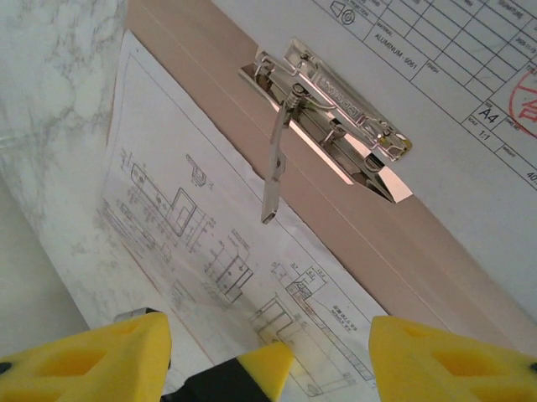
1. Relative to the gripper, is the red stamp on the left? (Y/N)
N
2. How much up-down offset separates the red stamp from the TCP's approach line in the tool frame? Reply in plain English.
The red stamp is 6 cm up.
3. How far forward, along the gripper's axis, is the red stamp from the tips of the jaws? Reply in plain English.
4 cm forward.
